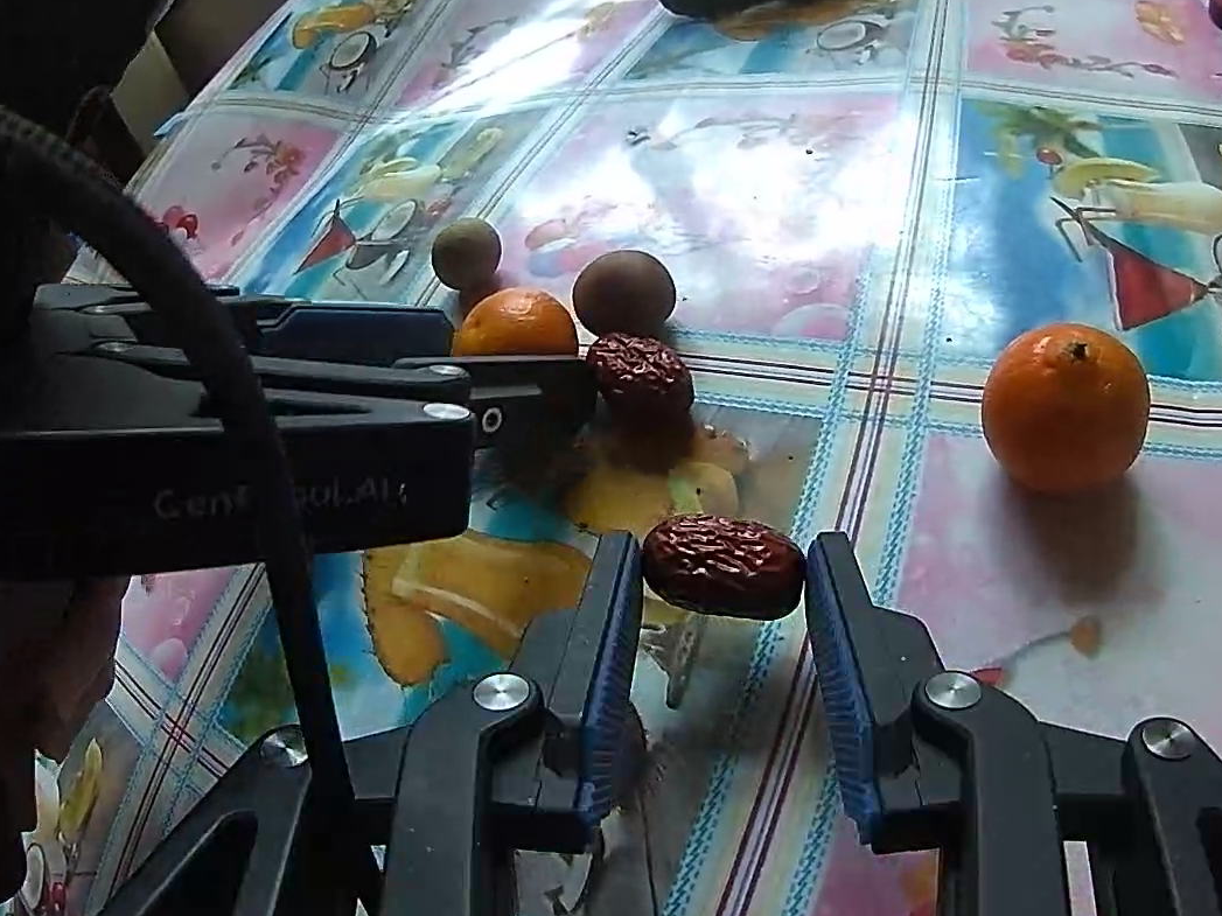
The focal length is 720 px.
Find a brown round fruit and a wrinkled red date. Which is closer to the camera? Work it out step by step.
Brown round fruit: pixel (623, 289), depth ~ 17.7 cm
Wrinkled red date: pixel (707, 564), depth ~ 11.9 cm
Depths: 11.9 < 17.7
Closer to the camera: wrinkled red date
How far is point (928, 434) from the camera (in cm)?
15.4
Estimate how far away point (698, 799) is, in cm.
11.5
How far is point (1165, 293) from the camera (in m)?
0.162
